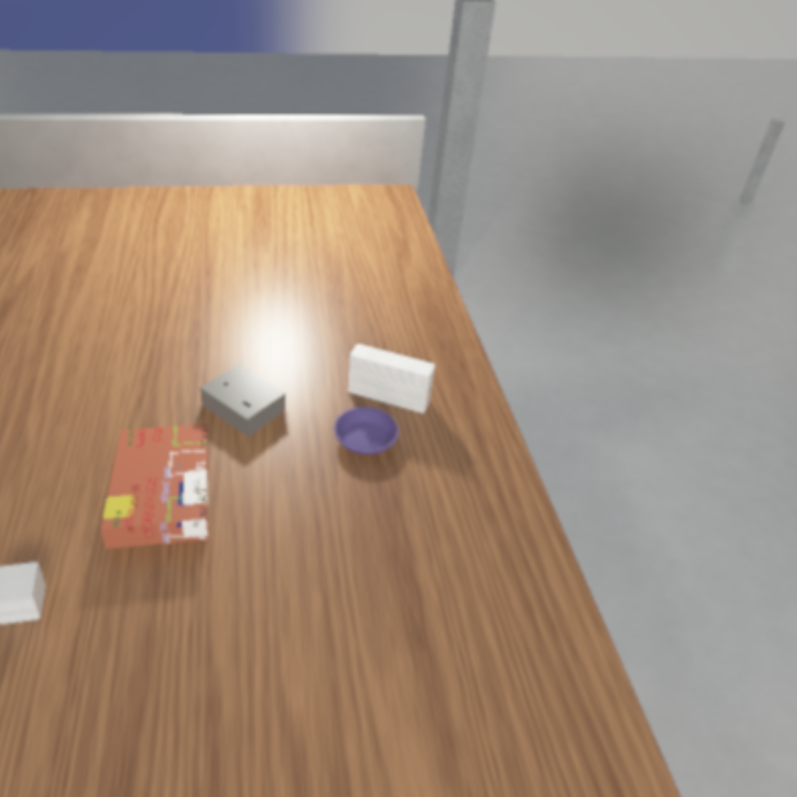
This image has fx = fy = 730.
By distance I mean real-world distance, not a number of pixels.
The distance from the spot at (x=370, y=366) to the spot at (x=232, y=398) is 0.16 m.
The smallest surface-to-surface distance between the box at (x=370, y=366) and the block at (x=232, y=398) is 0.08 m.
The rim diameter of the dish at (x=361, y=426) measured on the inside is 0.06 m.
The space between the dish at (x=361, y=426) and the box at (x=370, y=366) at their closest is 0.03 m.
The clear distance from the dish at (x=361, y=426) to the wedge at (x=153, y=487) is 0.13 m.
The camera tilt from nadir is 49°.
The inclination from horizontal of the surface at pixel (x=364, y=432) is 1°.
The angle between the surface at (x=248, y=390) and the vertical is 90°.
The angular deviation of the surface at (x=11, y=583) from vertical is 90°.
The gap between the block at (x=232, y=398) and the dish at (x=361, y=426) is 0.06 m.
